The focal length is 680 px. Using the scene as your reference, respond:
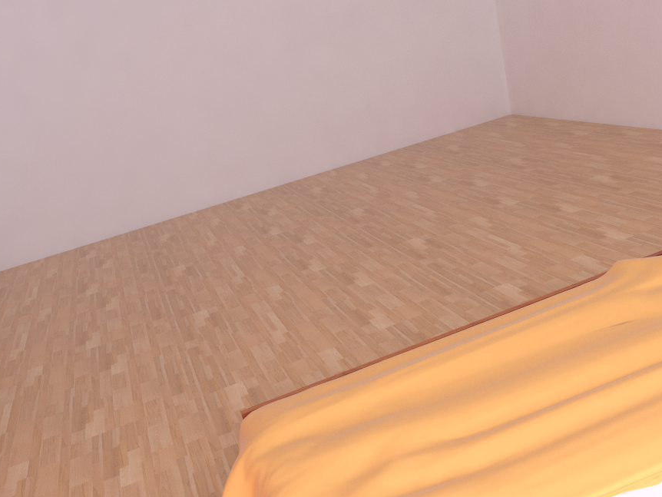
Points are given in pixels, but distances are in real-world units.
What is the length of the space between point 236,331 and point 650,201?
2032 millimetres

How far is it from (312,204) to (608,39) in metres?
2.25

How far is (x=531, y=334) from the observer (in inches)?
66.7

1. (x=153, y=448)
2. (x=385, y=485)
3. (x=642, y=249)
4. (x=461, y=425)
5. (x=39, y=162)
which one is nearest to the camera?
(x=385, y=485)

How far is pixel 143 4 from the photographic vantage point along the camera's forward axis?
4.69 metres

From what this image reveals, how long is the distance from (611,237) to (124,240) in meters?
3.25

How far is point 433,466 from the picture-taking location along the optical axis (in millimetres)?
1301

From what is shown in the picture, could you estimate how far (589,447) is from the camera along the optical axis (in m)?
1.25

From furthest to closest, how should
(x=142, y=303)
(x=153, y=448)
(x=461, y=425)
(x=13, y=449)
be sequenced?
(x=142, y=303), (x=13, y=449), (x=153, y=448), (x=461, y=425)

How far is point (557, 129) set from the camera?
5007 millimetres

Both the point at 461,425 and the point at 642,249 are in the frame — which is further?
the point at 642,249

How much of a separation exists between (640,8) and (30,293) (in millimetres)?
4135

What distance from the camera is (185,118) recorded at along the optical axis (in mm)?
4968

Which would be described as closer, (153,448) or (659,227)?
(153,448)

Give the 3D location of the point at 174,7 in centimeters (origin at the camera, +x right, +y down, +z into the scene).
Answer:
(-111, -171, 476)

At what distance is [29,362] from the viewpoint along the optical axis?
3.11 m

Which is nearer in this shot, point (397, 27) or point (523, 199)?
point (523, 199)

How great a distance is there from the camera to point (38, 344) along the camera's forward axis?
3289 millimetres

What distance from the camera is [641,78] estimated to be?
4.40 metres

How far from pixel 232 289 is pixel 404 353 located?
1745 millimetres

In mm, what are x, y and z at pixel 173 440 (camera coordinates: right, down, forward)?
(-516, 626, 2221)

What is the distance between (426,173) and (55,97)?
2.62 metres

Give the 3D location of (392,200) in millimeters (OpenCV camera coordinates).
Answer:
(380, -302, 4257)
